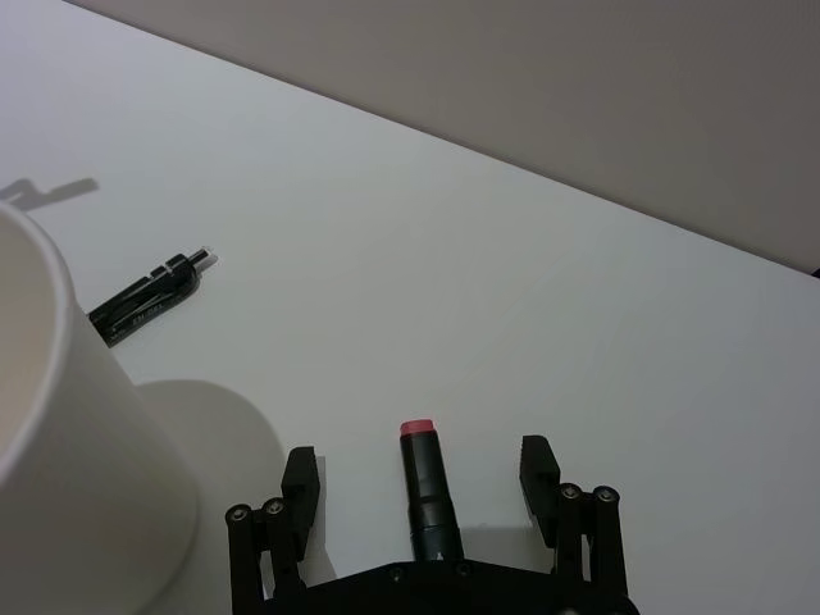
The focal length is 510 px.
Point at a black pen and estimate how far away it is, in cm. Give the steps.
Pixel: (145, 299)
Edges: (143, 275), (167, 310)
Span in pixels = √((167 − 143)² + (310 − 275)²) = 42 px
Physical span ≈ 1.8 cm
Depth = focal length × physical span ÷ span in pixels = 510 × 1.8 ÷ 42 = 21.9 cm
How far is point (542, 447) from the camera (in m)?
0.16
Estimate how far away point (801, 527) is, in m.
0.19
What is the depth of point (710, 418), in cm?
20.5
